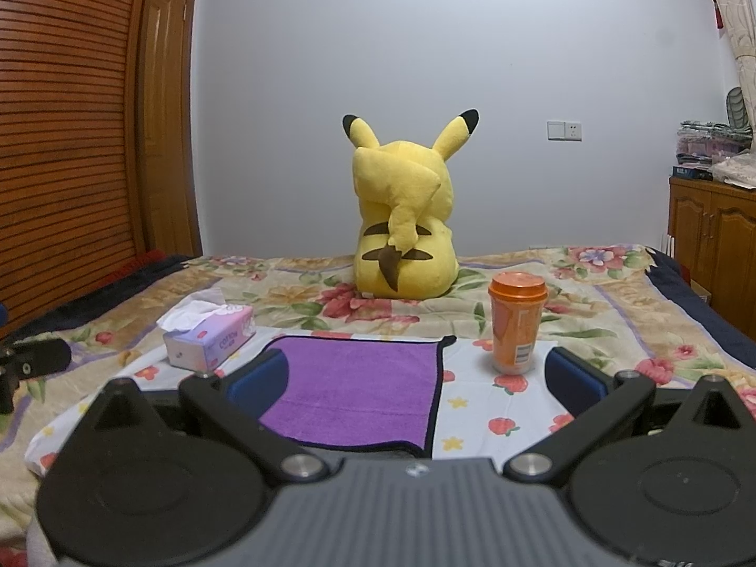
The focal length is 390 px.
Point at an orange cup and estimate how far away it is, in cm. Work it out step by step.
Position in the image: (517, 293)
Endpoints: (492, 322), (539, 322)
Span in the image = 539 - 492 = 47 px
Physical span ~ 6.6 cm
Distance = focal length * physical span / span in the image = 390 * 6.6 / 47 = 54.8 cm
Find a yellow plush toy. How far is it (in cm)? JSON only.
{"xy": [403, 184], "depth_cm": 81.8}
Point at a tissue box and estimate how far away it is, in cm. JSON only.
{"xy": [199, 350], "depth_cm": 51.8}
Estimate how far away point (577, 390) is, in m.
0.104
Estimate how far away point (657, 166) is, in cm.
171.3
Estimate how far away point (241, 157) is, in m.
1.928
